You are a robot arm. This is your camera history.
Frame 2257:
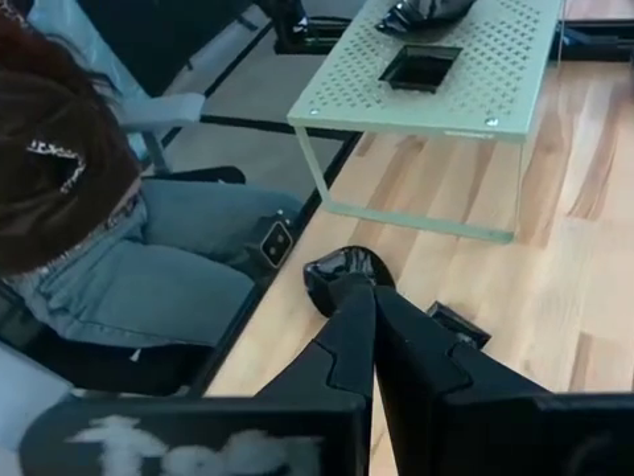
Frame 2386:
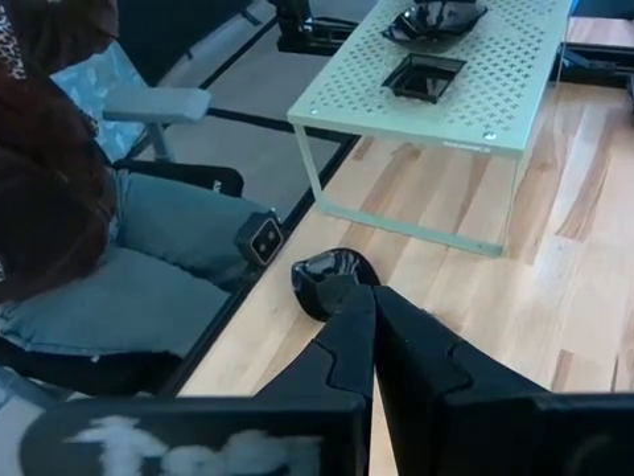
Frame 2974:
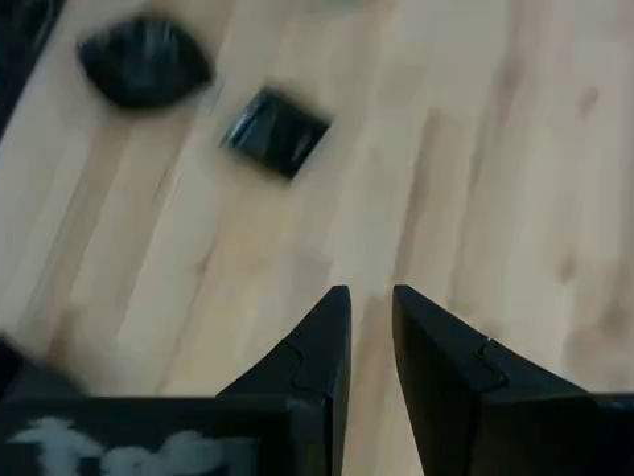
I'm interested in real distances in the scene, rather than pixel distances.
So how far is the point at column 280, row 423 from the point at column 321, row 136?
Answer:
30.1 cm
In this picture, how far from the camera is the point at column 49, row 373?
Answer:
27.5 cm
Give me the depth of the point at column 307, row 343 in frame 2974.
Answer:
7.4 cm
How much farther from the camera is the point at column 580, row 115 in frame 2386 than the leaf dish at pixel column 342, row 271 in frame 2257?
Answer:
9.3 cm
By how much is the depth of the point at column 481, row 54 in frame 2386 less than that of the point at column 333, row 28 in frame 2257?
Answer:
37.6 cm
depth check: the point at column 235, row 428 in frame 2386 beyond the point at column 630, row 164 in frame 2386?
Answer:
no
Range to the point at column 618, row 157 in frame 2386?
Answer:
49.3 cm
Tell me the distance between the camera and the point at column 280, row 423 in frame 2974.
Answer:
3.5 cm
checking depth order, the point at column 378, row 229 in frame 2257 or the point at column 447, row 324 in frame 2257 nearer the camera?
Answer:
the point at column 447, row 324 in frame 2257
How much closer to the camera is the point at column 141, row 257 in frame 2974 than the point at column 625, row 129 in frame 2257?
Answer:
16.8 cm
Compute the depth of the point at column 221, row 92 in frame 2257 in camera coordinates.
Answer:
260.9 cm
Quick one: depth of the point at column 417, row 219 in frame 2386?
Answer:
50.7 cm
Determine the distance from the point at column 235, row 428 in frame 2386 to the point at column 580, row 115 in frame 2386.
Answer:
65.4 cm
